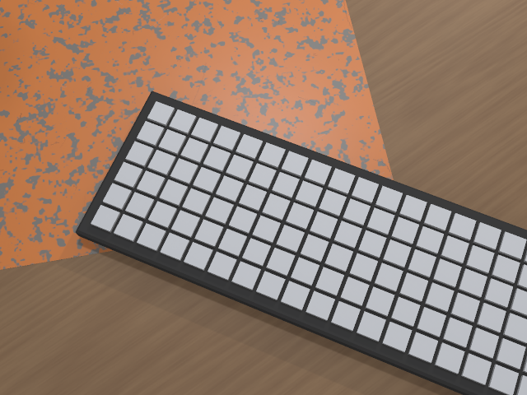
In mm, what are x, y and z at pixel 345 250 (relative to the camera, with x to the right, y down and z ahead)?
(60, 39, 473)

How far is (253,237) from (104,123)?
160 millimetres

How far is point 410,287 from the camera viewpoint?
46.3 centimetres

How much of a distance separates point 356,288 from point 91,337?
194mm

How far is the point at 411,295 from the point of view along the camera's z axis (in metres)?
0.46

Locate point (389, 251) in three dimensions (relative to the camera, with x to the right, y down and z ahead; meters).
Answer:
(0.092, 0.039, 0.473)

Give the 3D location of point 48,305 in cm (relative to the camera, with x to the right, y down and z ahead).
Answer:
(-15.8, 8.0, 47.8)

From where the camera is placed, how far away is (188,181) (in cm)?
49.3

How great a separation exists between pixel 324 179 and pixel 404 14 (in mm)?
181

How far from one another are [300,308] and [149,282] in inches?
4.50

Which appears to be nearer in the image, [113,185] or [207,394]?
[207,394]

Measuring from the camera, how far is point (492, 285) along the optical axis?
1.521 ft

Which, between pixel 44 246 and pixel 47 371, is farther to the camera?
pixel 44 246

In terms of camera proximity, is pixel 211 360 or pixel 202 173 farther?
pixel 202 173

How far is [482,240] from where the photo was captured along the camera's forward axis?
1.560 ft

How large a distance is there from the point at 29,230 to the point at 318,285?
224mm

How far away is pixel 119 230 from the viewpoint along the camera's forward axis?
18.89 inches

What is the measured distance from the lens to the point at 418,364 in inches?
17.62

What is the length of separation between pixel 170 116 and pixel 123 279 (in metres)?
0.13

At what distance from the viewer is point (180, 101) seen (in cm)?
52.3

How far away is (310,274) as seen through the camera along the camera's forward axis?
467 mm
